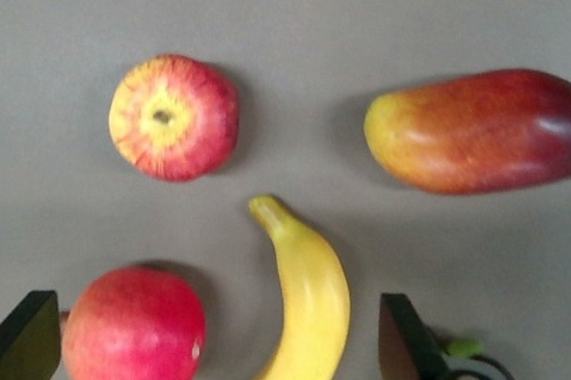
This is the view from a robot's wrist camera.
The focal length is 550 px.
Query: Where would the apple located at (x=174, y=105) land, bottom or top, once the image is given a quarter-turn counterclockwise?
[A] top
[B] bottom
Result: B
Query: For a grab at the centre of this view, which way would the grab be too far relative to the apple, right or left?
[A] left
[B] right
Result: B
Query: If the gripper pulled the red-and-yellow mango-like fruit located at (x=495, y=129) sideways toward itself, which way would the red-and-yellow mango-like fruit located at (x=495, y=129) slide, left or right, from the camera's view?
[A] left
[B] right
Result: A
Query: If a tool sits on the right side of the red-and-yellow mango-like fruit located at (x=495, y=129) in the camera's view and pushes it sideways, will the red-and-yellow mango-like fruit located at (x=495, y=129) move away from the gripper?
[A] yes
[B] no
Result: B
